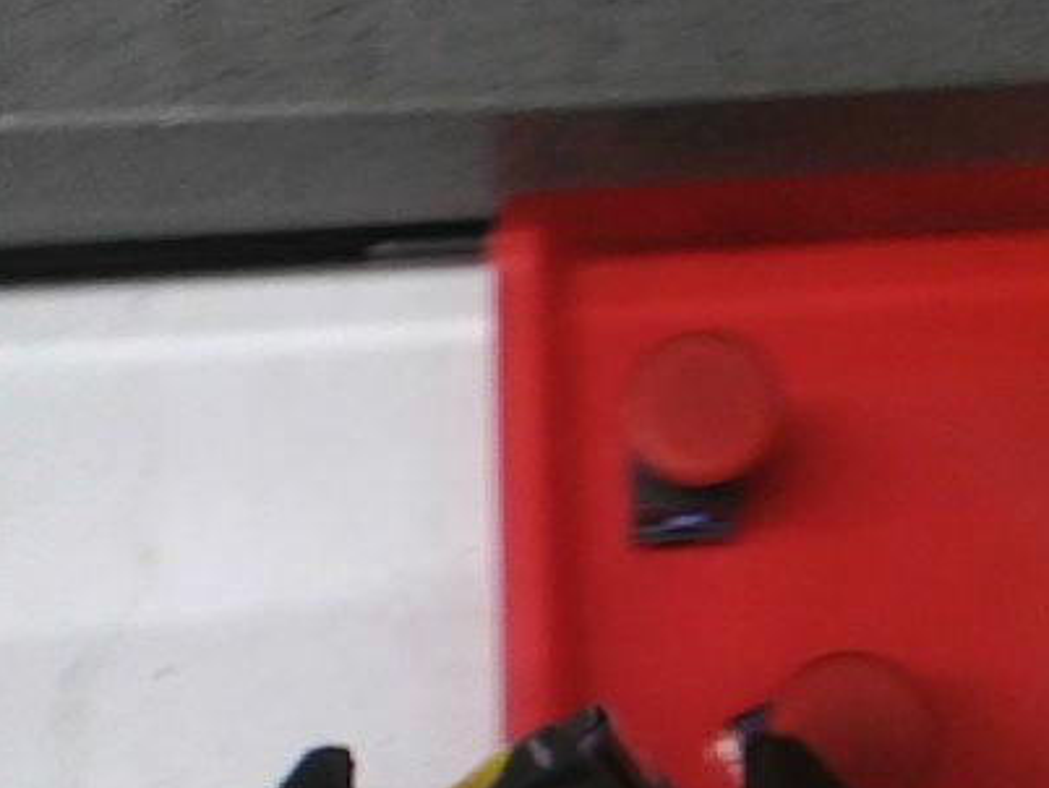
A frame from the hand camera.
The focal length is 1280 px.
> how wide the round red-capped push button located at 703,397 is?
3.6 centimetres
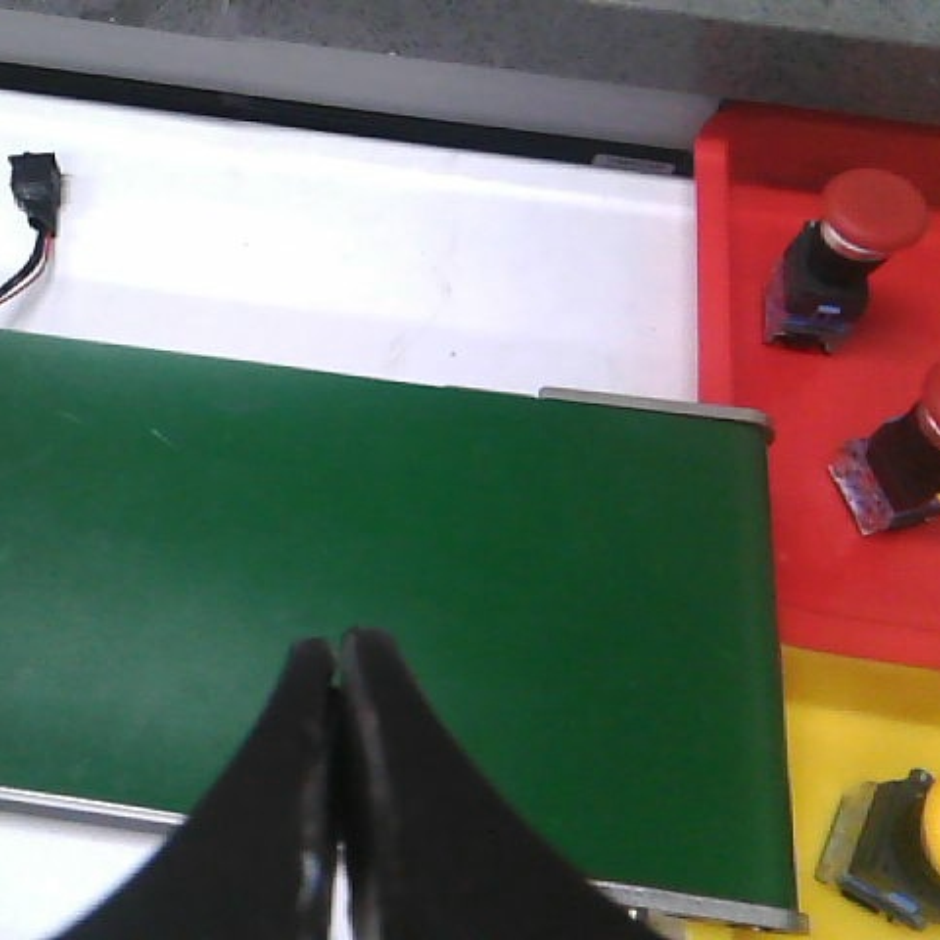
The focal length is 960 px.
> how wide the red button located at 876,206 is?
3.6 centimetres
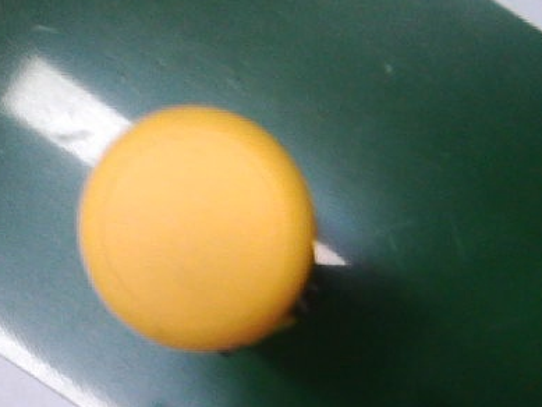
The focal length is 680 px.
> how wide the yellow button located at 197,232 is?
3.1 centimetres
